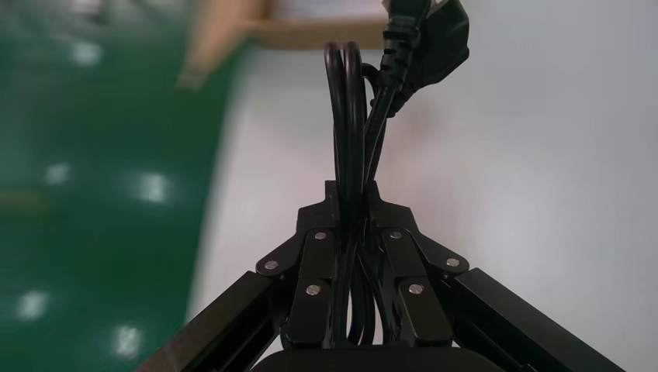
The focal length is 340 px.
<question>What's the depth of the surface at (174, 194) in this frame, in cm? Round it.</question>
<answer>It's about 40 cm away.</answer>
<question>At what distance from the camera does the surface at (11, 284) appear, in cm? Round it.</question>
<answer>Approximately 45 cm.</answer>
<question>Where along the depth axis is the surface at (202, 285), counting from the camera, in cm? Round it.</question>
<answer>I'd estimate 37 cm.</answer>
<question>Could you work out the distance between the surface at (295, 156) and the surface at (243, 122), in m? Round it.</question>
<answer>About 0.08 m.</answer>
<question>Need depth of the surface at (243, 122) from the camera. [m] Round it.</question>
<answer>0.39 m.</answer>
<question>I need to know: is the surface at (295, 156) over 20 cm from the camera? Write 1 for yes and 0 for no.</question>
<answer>1</answer>
